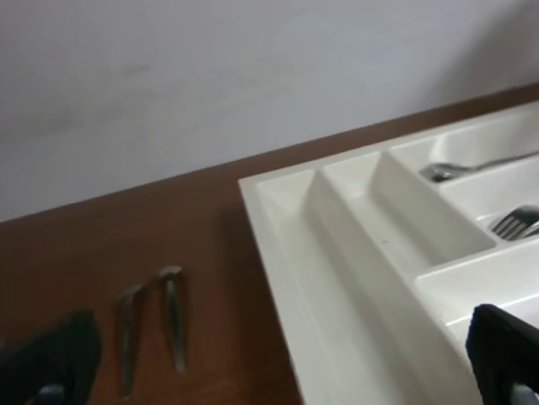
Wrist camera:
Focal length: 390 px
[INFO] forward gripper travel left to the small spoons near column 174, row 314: 7.7 inches
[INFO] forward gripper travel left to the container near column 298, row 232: 11.4 inches
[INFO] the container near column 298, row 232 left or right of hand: right
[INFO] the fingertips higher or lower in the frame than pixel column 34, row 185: lower
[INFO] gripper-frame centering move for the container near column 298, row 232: right 0.5 inches and down 6.2 inches
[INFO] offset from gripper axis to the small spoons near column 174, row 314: left 4.0 inches and down 7.3 inches
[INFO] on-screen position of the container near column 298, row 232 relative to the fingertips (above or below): above
